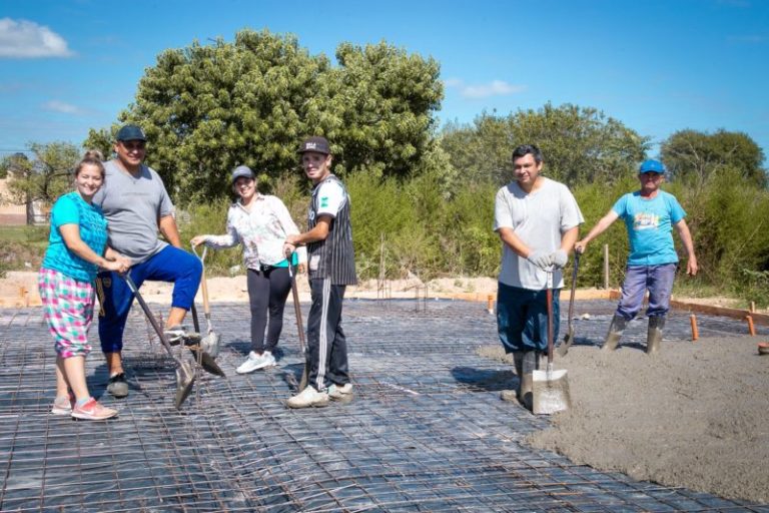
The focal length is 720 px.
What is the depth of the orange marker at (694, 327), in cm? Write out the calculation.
Opposite edges: (692, 313), (695, 340)
True size parallel to the image plane: about 23.0 cm
Size in pixels = sqrt((695 - 692)^2 + (340 - 313)^2) = 27 px
Distance from the camera = focal length * true size / size in pixels = 720 * 23.0 / 27 = 613.3 cm
